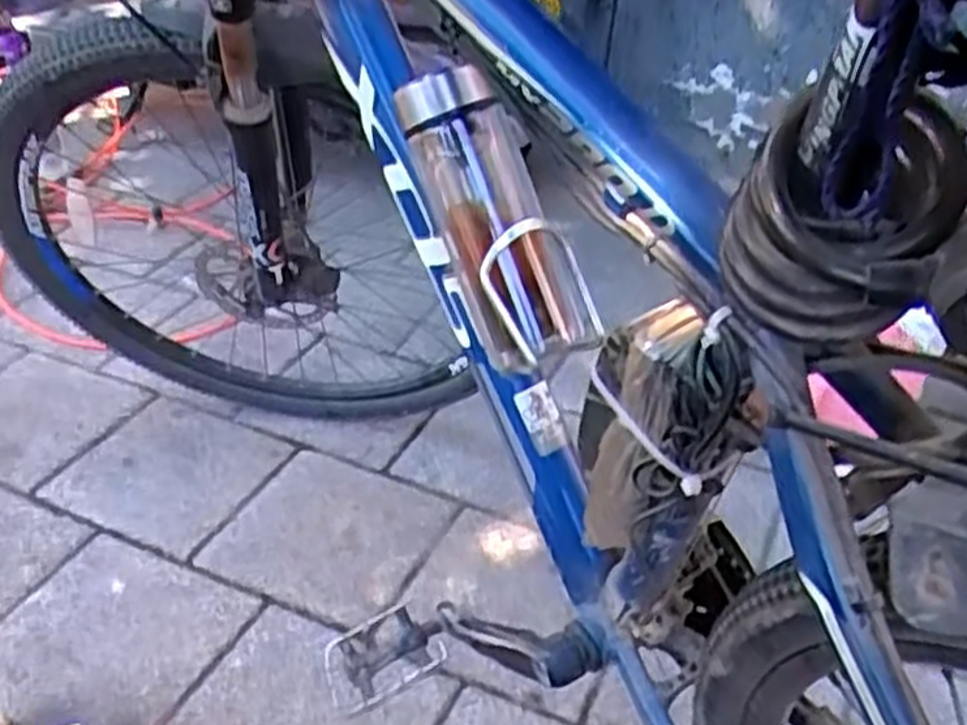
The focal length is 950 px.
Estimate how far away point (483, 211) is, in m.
0.618
